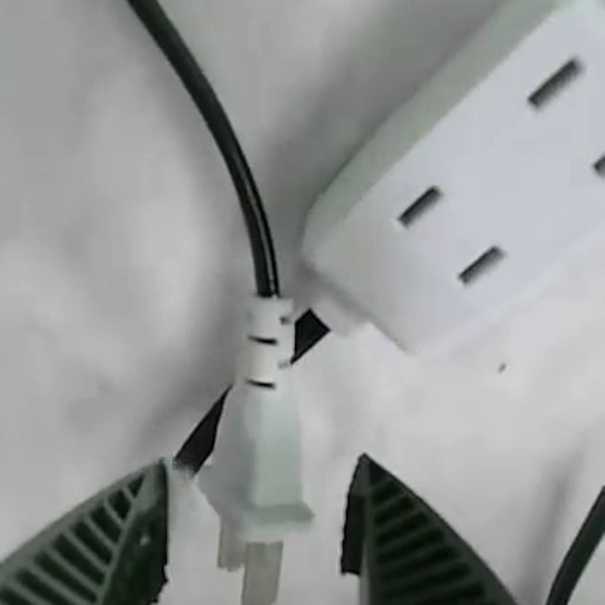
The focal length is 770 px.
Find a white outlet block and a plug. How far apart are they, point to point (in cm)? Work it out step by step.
White outlet block: at (547, 133), depth ≈ 11.1 cm
Plug: at (249, 483), depth ≈ 13.2 cm
Offset in the image plane ≈ 6.9 cm
Depth offset = 13.2 − 11.1 = 2.1 cm
Distance = √(offset in the image plane² + depth offset²) = √(6.9² + 2.1²) = 7.2 cm
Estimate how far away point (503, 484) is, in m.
0.165
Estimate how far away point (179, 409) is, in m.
0.165
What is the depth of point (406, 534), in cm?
10.4
